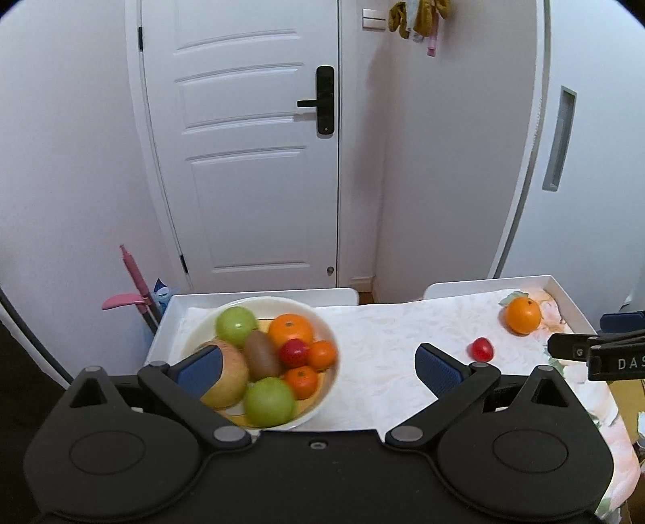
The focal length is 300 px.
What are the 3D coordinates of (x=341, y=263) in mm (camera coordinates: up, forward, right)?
(77, 1462, 107)

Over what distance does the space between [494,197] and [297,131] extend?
0.821 meters

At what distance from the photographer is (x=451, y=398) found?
7.4 cm

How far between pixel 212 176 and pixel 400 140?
0.749 metres

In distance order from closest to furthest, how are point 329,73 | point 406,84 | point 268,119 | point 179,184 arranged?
point 406,84, point 329,73, point 268,119, point 179,184

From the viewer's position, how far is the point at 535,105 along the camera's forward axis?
31.6cm

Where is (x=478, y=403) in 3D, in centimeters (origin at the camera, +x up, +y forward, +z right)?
(-3.5, 7.2, 4.5)

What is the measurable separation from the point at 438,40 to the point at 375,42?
440 millimetres

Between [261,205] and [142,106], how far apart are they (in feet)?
2.234

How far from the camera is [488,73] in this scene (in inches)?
15.48

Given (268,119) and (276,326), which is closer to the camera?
(276,326)

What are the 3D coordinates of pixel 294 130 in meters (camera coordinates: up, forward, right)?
(0.567, 1.052, -0.093)

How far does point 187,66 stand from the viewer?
0.838m

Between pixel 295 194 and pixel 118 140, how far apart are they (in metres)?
0.758

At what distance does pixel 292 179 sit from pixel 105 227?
742 mm

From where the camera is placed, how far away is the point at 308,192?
121.9 cm

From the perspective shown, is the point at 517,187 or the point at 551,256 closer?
the point at 517,187

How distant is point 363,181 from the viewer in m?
1.203

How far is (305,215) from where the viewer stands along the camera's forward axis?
128.5 centimetres

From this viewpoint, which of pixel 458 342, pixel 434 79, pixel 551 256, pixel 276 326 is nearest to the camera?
pixel 276 326

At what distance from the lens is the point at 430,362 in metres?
0.117

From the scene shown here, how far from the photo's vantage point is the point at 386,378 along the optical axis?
34.2 cm

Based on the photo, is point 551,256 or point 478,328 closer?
point 478,328
